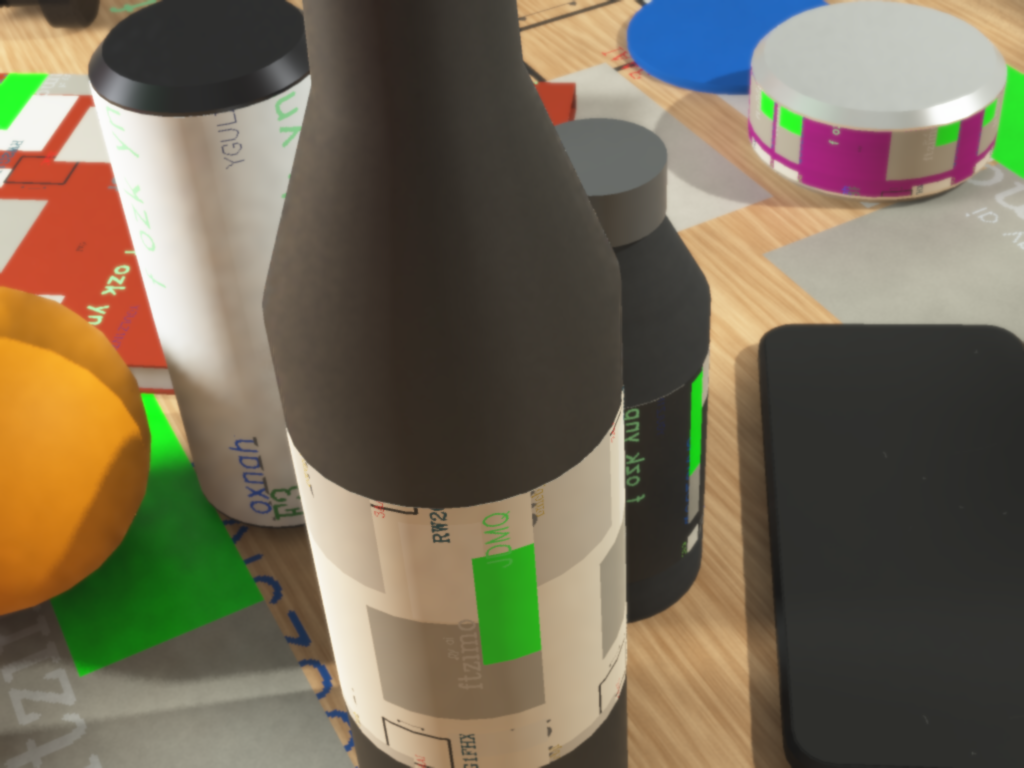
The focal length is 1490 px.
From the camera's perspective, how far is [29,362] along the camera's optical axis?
34.6 cm

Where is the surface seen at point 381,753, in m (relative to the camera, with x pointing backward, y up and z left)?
(-0.298, -0.074, 0.026)

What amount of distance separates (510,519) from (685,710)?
4.84 inches

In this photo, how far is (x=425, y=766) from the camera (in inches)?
11.44

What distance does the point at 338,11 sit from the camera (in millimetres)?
203

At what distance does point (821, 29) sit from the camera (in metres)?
0.520

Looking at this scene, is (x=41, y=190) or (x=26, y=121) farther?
(x=26, y=121)

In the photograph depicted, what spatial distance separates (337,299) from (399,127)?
29 millimetres

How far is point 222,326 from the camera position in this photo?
350 millimetres

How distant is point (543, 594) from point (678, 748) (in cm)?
9.8

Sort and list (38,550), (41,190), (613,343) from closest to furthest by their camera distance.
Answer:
(613,343), (38,550), (41,190)

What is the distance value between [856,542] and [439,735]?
0.138m

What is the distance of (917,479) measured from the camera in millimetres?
389

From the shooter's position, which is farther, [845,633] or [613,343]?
[845,633]

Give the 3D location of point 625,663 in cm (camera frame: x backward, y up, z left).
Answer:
(-30.6, -5.7, -2.3)

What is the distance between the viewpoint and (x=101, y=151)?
532mm

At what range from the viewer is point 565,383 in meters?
0.234
